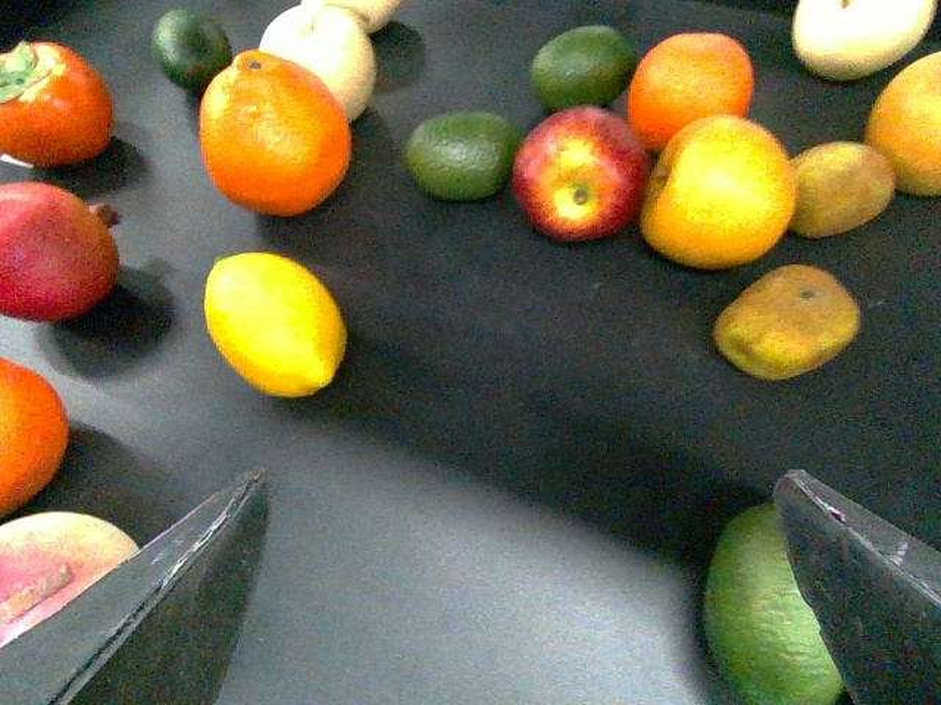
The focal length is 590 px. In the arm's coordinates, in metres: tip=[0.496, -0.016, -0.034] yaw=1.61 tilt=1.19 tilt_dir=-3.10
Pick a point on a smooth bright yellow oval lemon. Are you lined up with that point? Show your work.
Smooth bright yellow oval lemon: pixel (275, 322)
Spot straight below the gripper: (488, 684)
Error right in the picture ≈ -0.104 m
Error up in the picture ≈ 0.146 m
Picture right, in the arm's axes = (cos(yaw), sin(yaw)) = (cos(1.61), sin(1.61)) = (-0.039, 0.999)
Picture up, in the arm's axes = (-sin(yaw), cos(yaw)) = (-0.999, -0.039)
Move = error right × picture right + error up × picture up = -0.104 × (-0.039, 0.999) + 0.146 × (-0.999, -0.039) = (-0.142, -0.110) m
New position = tip + move = (0.496, -0.016) + (-0.142, -0.110) = (0.354, -0.126) m
Distance to move = √((-0.142)² + (-0.110)²) = 0.180 m
Lined up (within 0.02 m)? 0.180 ≥ 0.02, so no
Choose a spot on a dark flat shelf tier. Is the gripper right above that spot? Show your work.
Dark flat shelf tier: pixel (485, 616)
Spot straight below the gripper: (488, 684)
Error right in the picture ≈ -0.001 m
Error up in the picture ≈ 0.027 m
Picture right, in the arm's axes = (cos(yaw), sin(yaw)) = (cos(1.61), sin(1.61)) = (-0.039, 0.999)
Picture up, in the arm's axes = (-sin(yaw), cos(yaw)) = (-0.999, -0.039)
Move = error right × picture right + error up × picture up = -0.001 × (-0.039, 0.999) + 0.027 × (-0.999, -0.039) = (-0.027, -0.002) m
New position = tip + move = (0.496, -0.016) + (-0.027, -0.002) = (0.469, -0.018) m
Distance to move = √((-0.027)² + (-0.002)²) = 0.027 m
Lined up (within 0.02 m)? 0.027 ≥ 0.02, so no
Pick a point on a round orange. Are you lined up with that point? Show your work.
Round orange: pixel (275, 129)
Spot straight below the gripper: (488, 684)
Error right in the picture ≈ -0.125 m
Error up in the picture ≈ 0.270 m
Picture right, in the arm's axes = (cos(yaw), sin(yaw)) = (cos(1.61), sin(1.61)) = (-0.039, 0.999)
Picture up, in the arm's axes = (-sin(yaw), cos(yaw)) = (-0.999, -0.039)
Move = error right × picture right + error up × picture up = -0.125 × (-0.039, 0.999) + 0.270 × (-0.999, -0.039) = (-0.265, -0.135) m
New position = tip + move = (0.496, -0.016) + (-0.265, -0.135) = (0.231, -0.151) m
Distance to move = √((-0.265)² + (-0.135)²) = 0.297 m
Lined up (within 0.02 m)? 0.297 ≥ 0.02, so no
